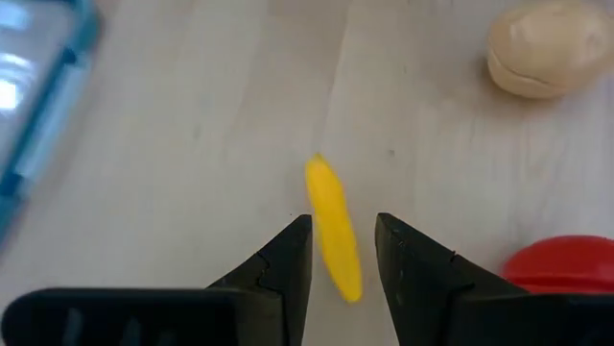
With the camera held level facing north, which way from centre lies the tan potato near (551, 38), east or west?
Options: east | west
Answer: east
If the image is read out row by row starting from the top, is the tan potato near (551, 38) reached before the red toy tomato near (566, 264)?
Options: yes | no
Answer: yes
Starting from the middle of the photo, should the arm slide right or left to avoid the tan potato near (551, 38)?
Options: left | right
Answer: left
If you crop this photo from the top edge downward, is the red toy tomato near (566, 264) the last of the two to be cut away, compared with the tan potato near (551, 38)?
Options: yes | no
Answer: yes
